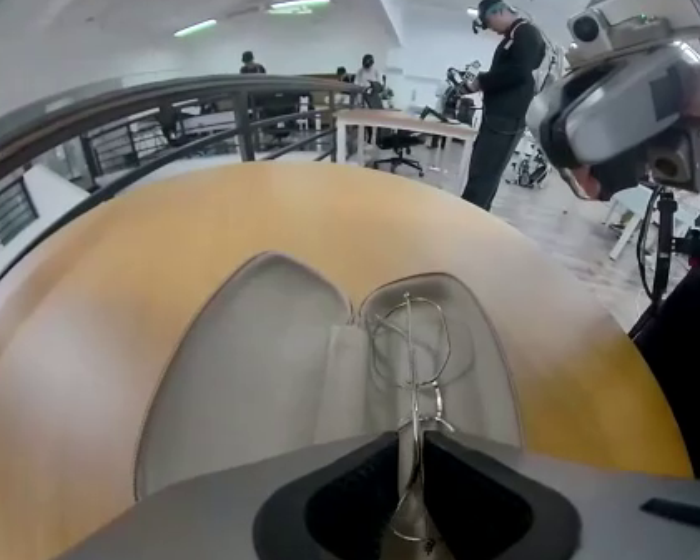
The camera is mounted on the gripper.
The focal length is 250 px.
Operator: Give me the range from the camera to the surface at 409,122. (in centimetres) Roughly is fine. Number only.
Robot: 150
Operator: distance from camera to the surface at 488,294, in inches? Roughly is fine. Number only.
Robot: 9
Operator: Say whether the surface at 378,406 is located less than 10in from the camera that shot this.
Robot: yes
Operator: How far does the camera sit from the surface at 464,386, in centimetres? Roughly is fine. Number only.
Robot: 14
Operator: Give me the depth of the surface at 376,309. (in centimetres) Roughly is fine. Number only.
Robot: 20
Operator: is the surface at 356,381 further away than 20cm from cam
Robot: no
